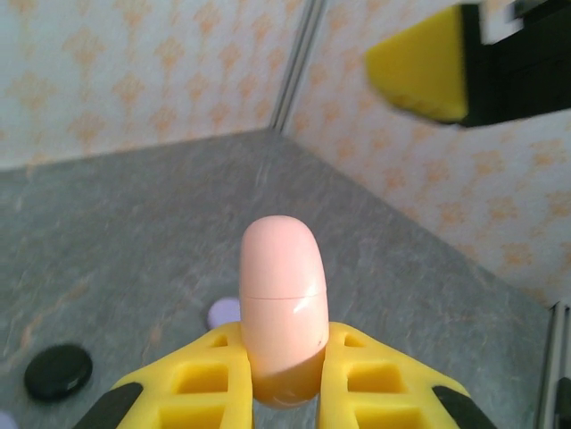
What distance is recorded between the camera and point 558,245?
628mm

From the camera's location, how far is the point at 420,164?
744 millimetres

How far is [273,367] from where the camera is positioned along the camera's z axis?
0.07 m

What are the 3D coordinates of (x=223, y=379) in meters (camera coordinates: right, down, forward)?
(-0.011, 0.032, 0.069)

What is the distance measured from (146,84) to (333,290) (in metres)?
0.47

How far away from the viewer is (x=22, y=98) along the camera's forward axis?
482 millimetres

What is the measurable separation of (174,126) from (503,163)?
0.64 meters

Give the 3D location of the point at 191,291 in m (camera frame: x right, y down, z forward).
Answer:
(-0.107, 0.091, 0.419)

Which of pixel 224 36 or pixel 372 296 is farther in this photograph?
pixel 224 36

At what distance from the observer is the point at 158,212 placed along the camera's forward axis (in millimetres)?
514

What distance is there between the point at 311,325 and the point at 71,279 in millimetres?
393

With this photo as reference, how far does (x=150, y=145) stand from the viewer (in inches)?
25.94

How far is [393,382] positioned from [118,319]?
1.184 feet

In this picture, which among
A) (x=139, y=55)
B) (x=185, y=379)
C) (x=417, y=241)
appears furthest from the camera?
(x=417, y=241)

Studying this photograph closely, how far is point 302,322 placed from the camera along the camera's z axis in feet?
0.24

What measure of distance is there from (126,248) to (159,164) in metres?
0.22

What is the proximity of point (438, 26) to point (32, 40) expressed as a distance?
509mm

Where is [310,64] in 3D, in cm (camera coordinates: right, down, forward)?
(7.0, -36.3, 84.4)

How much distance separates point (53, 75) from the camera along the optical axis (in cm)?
49.4

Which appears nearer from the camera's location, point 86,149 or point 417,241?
point 86,149

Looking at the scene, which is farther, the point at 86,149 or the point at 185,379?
the point at 86,149

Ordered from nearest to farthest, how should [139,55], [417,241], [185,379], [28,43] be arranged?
[185,379]
[28,43]
[139,55]
[417,241]

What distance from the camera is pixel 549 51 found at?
15.9 centimetres
